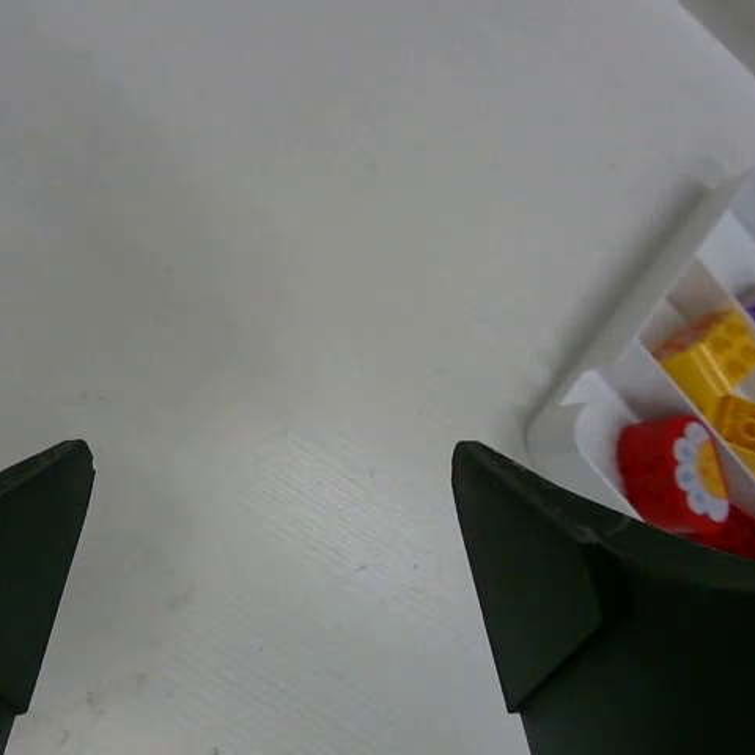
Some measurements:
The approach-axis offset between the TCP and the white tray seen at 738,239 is ten inches.
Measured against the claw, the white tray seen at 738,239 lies right.
